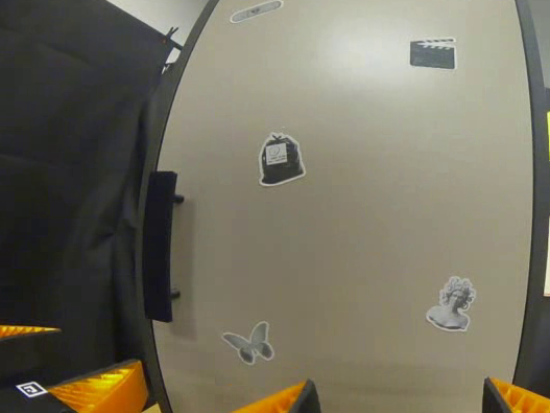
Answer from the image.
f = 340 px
[request] Camera-to-pixel [196, 377] range? Report lengths in cm.
[reply] 29.6
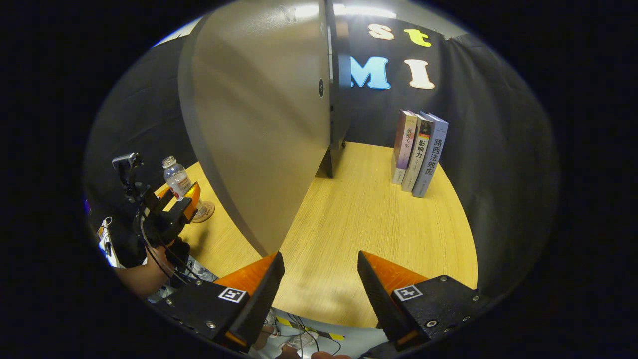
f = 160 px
[request] Camera-to-pixel [411, 173] range? Report lengths in cm.
[reply] 37.3
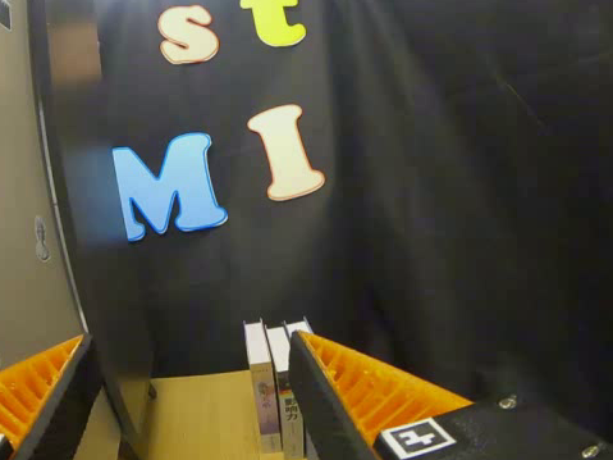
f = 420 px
[request] Camera-to-pixel [337, 123] range? Report lengths in cm.
[reply] 110.9
